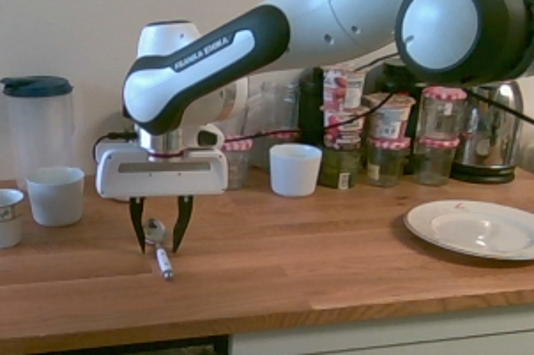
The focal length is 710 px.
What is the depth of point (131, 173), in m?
1.053
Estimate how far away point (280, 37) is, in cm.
75.3
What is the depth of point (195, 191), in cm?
108.3
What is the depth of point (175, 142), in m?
1.020
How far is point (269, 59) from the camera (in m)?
0.770
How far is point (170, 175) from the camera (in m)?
1.065
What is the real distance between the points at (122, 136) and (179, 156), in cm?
8.8
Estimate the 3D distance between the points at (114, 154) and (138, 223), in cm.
12.0
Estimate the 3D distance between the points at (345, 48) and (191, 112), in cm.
21.3
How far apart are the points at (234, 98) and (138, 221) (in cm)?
25.9
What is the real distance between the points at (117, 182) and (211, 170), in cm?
14.4
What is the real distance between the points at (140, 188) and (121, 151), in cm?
6.5
